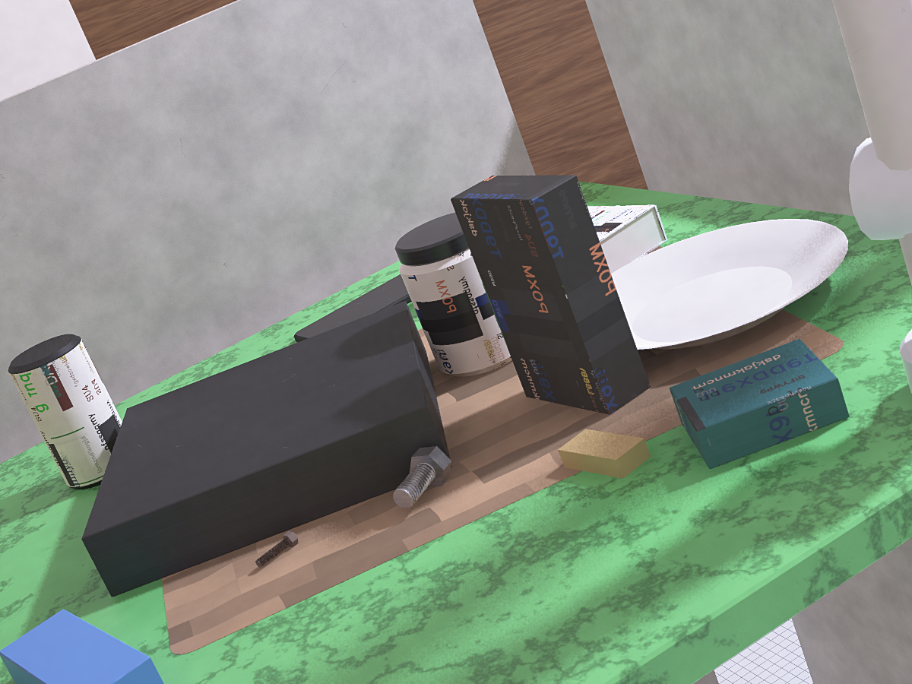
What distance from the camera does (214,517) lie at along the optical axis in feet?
3.298

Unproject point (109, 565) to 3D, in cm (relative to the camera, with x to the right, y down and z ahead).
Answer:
(-24.2, 15.6, 100.9)

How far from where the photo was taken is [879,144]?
2.607 ft

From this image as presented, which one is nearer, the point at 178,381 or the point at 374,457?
the point at 374,457

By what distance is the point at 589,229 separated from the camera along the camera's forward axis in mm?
969

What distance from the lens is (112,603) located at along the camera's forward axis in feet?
3.315

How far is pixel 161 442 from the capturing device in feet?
3.686

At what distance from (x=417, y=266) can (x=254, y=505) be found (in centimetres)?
24.0

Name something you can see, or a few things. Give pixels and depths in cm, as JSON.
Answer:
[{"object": "bolt", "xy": [422, 475], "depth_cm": 97.4}]

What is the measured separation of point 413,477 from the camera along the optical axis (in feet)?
3.185

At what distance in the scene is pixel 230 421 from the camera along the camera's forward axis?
111.0 centimetres

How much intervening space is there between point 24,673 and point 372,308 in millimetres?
580

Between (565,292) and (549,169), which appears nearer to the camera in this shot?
(565,292)

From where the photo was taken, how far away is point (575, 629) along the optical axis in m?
0.767

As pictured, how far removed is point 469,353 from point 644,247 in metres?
0.224

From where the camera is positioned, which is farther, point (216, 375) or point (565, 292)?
point (216, 375)

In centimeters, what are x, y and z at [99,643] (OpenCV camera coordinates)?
(-22.0, 18.6, 89.2)

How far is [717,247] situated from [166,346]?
63.8 cm
